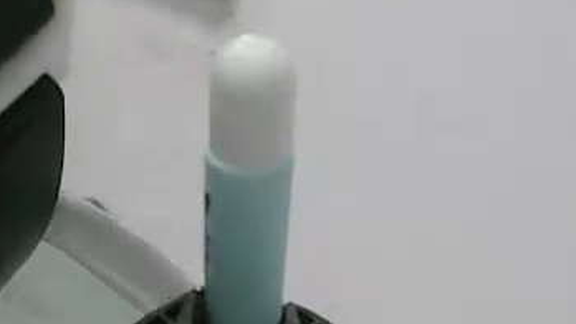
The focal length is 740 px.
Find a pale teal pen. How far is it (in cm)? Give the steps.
Position in the image: (252, 75)
Opposite edges: (207, 239), (285, 243)
Size in pixels = sqrt((285 - 207)**2 + (243 - 239)**2) = 78 px
Actual size ~ 1.2 cm
Depth = focal length * actual size / size in pixels = 740 * 1.2 / 78 = 11.4 cm
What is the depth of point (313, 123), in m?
0.515
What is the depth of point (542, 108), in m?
0.421
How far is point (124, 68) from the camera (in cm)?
63.7
